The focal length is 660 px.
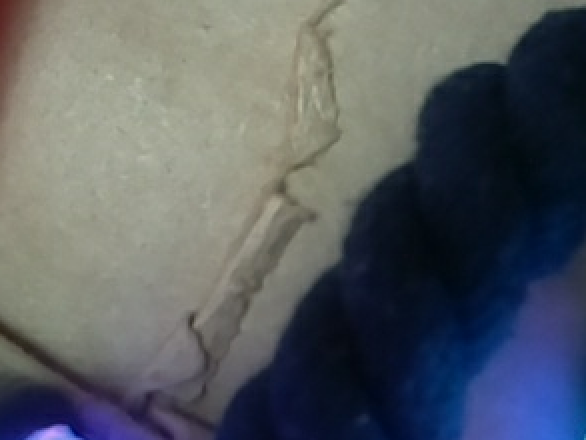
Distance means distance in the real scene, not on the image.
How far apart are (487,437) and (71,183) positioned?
0.164 feet

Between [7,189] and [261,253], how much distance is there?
0.092ft

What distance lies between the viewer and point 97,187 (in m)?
0.070

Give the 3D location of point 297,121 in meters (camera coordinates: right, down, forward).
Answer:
(0.000, -0.010, 0.068)

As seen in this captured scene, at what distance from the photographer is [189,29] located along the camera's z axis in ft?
0.229

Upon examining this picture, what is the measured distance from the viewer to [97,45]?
0.231ft

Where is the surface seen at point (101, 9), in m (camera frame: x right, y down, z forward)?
(-0.021, -0.023, 0.071)

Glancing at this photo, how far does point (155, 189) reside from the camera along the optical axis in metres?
0.069

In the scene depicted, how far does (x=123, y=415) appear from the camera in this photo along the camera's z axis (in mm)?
68

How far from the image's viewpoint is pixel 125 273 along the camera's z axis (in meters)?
0.069

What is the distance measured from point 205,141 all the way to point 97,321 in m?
0.022

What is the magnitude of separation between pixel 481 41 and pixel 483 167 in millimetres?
21

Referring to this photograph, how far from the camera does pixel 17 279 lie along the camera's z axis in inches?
2.75

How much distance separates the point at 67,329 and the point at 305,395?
1.13 inches

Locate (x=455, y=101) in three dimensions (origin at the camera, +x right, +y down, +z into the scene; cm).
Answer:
(1.4, -1.0, 5.7)

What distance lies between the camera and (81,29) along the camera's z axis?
0.071 m

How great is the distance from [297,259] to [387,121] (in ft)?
0.056

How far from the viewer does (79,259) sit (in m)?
0.069
